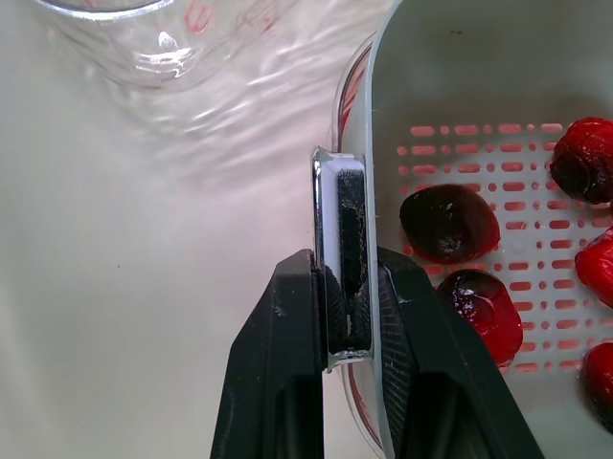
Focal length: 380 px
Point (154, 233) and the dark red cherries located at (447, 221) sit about 130 millimetres from each other.
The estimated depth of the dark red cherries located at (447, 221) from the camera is 133 millimetres.
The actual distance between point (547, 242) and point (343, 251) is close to 118 millimetres.
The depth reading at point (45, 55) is 181 millimetres.
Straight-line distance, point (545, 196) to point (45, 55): 237 millimetres.
